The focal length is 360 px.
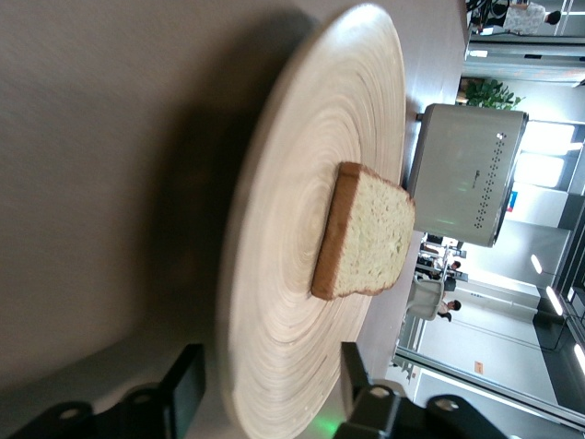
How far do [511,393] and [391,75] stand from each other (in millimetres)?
1446

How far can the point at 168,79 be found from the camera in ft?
0.46

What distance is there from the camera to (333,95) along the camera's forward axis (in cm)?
23.1

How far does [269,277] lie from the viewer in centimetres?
21.5

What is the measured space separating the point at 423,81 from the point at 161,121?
600 millimetres

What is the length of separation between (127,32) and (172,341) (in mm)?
135

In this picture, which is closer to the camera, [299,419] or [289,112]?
[289,112]

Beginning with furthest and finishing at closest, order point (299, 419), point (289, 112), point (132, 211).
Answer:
point (299, 419) → point (289, 112) → point (132, 211)

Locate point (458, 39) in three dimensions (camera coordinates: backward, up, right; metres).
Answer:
(-0.976, 0.495, 0.456)

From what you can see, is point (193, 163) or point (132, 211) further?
point (193, 163)

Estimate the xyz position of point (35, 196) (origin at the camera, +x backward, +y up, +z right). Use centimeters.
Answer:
(-10.6, 0.7, -7.6)

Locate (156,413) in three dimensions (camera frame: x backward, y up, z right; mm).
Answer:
(-105, -58, -41)

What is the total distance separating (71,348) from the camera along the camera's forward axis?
12.7 centimetres

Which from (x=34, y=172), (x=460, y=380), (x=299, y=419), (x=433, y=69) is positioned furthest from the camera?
(x=460, y=380)

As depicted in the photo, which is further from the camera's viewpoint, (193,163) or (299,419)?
(299,419)

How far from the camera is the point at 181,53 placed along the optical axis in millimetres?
142

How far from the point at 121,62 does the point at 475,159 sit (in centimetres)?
63.8

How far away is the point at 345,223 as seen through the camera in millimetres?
273

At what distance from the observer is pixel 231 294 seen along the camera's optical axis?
5.67 inches

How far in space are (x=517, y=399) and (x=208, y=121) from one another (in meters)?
1.57

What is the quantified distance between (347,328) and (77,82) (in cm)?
32.6

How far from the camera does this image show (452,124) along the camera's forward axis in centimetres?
63.9

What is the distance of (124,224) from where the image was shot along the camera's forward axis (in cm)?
13.6
